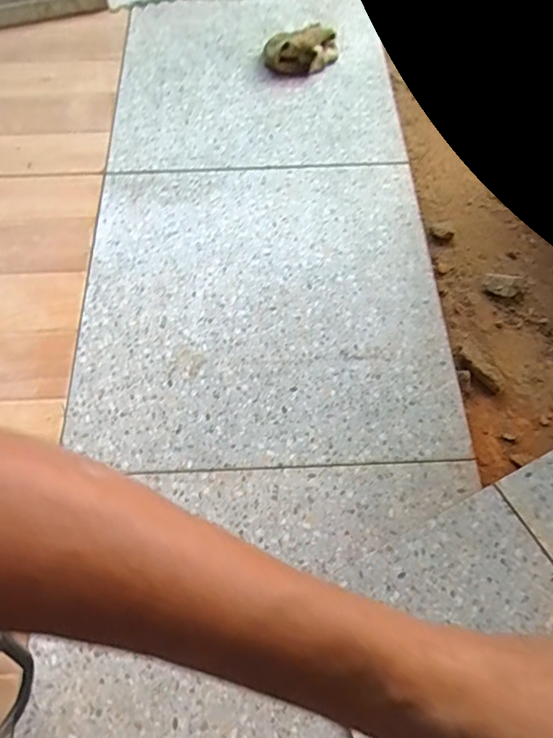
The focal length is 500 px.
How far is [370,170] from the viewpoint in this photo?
814 mm

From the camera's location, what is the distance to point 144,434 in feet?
1.992

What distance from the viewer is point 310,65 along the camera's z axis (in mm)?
925

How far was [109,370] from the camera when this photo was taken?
2.108 ft

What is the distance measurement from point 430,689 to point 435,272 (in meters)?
0.627

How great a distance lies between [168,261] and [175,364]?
0.562ft

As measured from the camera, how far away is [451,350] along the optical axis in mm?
668

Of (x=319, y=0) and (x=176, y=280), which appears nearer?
(x=176, y=280)

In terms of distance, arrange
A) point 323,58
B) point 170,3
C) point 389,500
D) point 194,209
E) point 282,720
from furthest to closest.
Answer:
point 170,3 > point 323,58 > point 194,209 > point 389,500 > point 282,720

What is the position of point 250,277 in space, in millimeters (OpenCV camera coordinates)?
(-37, -130, 715)

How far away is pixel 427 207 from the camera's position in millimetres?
812

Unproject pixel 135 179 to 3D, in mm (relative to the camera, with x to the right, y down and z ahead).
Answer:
(-228, -306, 810)

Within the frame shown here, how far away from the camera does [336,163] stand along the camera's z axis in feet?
2.708

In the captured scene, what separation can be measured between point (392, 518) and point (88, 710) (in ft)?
1.178

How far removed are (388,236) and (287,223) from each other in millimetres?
153

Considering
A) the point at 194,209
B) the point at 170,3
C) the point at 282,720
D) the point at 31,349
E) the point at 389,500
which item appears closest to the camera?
the point at 282,720

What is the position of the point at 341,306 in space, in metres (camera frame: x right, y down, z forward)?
(0.090, -0.086, 0.690)

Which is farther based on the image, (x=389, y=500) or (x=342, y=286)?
(x=342, y=286)

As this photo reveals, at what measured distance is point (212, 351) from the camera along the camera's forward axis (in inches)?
25.92

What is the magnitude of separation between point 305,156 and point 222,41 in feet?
1.239

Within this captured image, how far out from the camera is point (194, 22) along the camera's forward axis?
3.368 ft

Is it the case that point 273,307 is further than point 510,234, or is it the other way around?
point 510,234

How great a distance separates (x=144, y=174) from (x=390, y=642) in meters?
0.795
